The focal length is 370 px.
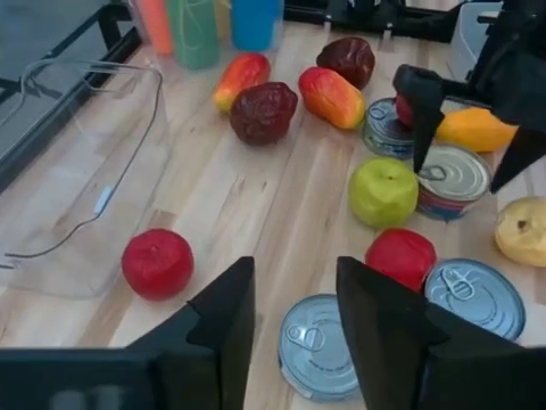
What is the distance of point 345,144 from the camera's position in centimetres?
51.1

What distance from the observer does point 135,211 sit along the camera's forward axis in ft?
1.43

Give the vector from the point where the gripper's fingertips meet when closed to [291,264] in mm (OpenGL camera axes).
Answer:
(12, -44, -286)

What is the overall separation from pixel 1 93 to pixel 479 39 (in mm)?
2285

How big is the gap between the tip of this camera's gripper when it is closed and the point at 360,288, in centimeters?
2.6

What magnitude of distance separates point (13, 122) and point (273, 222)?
0.37 meters

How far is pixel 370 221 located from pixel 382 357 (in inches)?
13.09

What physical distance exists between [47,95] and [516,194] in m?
0.62

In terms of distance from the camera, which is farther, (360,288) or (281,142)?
(281,142)

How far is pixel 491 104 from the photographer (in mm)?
324

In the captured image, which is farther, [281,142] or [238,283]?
[281,142]

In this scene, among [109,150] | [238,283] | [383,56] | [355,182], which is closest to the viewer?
[238,283]

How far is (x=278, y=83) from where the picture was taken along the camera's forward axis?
1.566 feet

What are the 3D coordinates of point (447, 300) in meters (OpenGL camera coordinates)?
(0.160, -0.087, -0.339)

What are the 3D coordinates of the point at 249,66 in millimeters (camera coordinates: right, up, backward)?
(-34, 200, -533)

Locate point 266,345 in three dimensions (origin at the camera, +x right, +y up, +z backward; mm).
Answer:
(-6, -132, -344)

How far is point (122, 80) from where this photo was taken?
1.952 ft

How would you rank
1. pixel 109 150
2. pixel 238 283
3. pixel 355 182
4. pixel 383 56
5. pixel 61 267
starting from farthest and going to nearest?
pixel 383 56, pixel 109 150, pixel 355 182, pixel 61 267, pixel 238 283

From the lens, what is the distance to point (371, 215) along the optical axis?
0.39 m

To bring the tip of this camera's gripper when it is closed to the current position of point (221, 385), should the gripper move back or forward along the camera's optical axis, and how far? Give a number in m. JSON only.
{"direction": "back", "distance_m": 0.050}

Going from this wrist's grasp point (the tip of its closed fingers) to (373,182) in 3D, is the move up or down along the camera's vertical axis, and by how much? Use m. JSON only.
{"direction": "up", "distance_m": 0.043}

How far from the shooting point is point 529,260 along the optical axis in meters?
0.37

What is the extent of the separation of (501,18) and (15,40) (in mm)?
2859

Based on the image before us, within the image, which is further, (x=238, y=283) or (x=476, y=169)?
(x=476, y=169)

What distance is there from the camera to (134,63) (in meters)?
0.63

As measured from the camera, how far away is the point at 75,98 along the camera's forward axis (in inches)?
21.14

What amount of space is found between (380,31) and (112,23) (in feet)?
1.66
